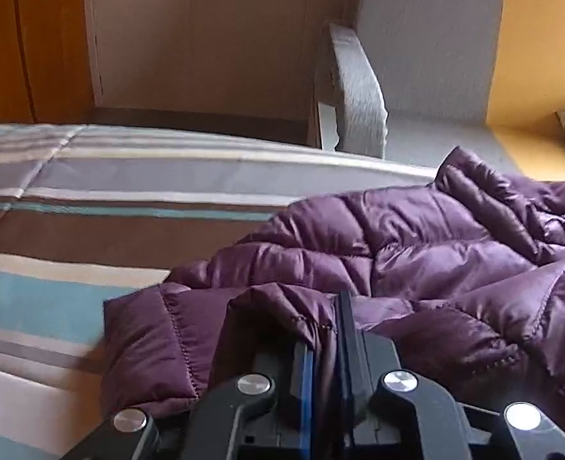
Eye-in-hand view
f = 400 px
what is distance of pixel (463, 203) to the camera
approx. 26.6 cm

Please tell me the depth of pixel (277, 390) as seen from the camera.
approx. 8.4 cm

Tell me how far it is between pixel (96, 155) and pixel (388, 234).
approx. 25.3 cm

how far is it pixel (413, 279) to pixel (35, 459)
approx. 22.0 cm

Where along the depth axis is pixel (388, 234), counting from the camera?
approx. 22.0 cm

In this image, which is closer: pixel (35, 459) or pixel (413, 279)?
pixel (35, 459)

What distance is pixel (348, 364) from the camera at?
approx. 9.1 cm

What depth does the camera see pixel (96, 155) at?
approx. 31.8 cm

